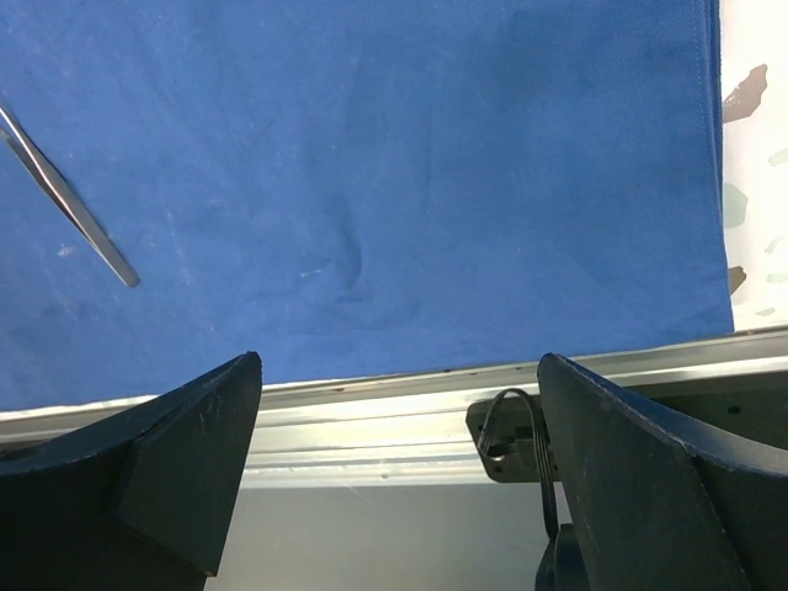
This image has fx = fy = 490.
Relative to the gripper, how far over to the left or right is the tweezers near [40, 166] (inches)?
left: 8.3 inches
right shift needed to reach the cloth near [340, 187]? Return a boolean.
false
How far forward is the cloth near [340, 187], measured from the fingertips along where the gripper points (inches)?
4.8 inches
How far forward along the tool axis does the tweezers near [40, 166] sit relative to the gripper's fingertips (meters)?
0.158 meters
